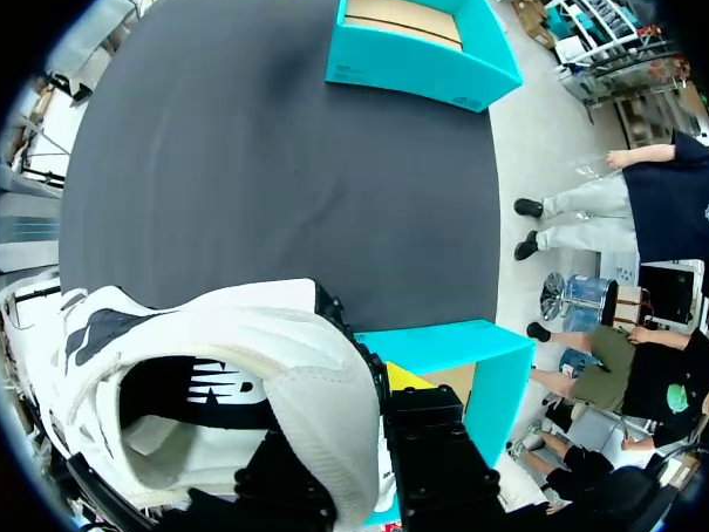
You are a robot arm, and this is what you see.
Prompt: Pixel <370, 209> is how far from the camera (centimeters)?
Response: It's about 35.6 centimeters away.

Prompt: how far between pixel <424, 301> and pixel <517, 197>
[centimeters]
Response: Roughly 141.3 centimeters.

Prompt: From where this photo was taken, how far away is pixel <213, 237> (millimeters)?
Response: 320 millimeters.

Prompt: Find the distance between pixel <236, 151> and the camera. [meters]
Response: Pixel <236, 151> sits about 0.314 meters away.

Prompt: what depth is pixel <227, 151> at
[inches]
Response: Roughly 12.3 inches.

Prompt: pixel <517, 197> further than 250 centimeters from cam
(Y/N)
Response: N.

